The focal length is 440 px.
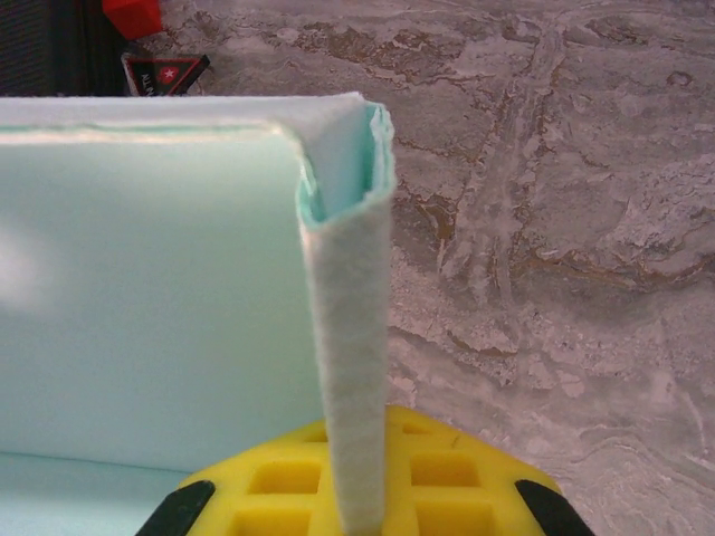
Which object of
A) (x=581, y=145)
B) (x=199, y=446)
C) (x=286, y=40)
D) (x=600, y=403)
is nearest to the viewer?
(x=199, y=446)

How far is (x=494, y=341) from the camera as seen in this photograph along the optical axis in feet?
0.82

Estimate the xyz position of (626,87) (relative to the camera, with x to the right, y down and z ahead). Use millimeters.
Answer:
(173, -117, 279)

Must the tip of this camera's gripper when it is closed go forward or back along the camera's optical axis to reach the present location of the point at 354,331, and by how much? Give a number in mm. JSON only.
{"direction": "back", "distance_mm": 49}

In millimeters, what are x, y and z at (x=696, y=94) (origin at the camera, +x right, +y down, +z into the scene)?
(213, -110, 272)

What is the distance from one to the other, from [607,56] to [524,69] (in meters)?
0.05

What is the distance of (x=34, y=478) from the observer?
12.6cm

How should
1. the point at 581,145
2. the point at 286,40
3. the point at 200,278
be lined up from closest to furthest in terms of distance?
1. the point at 200,278
2. the point at 581,145
3. the point at 286,40

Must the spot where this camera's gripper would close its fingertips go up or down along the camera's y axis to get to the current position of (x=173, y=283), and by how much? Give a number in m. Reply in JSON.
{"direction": "up", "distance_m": 0.032}

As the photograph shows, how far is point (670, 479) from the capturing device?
22.3 centimetres

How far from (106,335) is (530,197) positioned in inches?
9.58

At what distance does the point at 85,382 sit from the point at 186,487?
0.06 meters

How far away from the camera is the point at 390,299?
0.869 feet

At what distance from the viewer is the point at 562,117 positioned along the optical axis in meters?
0.28

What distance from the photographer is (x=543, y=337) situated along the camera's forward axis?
0.815ft

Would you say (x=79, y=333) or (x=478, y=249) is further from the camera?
(x=478, y=249)

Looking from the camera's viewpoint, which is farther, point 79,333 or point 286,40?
point 286,40

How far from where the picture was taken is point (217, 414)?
4.29 inches

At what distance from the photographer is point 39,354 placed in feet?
0.35

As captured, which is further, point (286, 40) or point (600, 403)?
point (286, 40)

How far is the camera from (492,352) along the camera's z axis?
0.25 m

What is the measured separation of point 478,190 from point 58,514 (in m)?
0.25

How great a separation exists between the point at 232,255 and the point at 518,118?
10.07 inches

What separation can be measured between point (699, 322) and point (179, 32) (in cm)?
40.5

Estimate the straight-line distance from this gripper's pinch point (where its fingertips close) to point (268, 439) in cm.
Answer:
3.1

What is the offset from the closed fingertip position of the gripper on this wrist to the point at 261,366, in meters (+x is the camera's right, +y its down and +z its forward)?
(-0.023, -0.013, 0.005)

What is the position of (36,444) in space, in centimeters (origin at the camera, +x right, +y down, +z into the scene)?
(-9.4, 5.1, 12.6)
